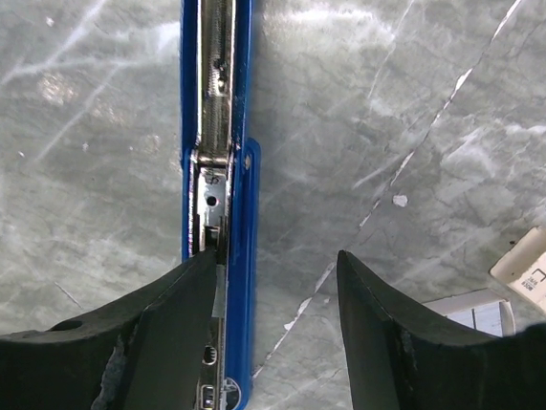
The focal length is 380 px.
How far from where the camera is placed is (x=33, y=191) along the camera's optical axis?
0.176 meters

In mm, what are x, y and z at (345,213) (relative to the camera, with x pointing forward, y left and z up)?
(173, -34, -4)

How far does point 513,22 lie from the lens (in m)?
0.146

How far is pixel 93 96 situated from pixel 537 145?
19.3 cm

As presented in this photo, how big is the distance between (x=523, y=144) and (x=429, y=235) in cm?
5.6

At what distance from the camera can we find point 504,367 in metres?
0.038

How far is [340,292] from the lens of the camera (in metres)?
0.135

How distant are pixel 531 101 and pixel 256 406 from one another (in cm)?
20.4

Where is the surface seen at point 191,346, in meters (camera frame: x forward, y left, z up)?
(0.112, 0.024, -0.042)

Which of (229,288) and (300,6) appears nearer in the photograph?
(300,6)

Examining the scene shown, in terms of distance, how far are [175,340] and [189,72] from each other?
9.0cm

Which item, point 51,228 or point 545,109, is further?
point 51,228

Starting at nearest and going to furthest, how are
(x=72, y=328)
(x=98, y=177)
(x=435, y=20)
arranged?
(x=72, y=328) → (x=435, y=20) → (x=98, y=177)

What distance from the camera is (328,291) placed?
0.609ft

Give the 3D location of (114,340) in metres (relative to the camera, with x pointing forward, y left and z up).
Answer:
(0.066, 0.027, -0.024)

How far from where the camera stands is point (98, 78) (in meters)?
0.160

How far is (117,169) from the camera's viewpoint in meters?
0.171

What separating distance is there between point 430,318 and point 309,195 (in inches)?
3.82

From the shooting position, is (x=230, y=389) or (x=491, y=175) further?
(x=230, y=389)

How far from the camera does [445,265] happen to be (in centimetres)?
17.9

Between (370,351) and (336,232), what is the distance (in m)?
0.093

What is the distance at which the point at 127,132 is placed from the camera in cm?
16.6

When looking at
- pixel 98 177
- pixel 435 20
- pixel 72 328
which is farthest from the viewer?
pixel 98 177
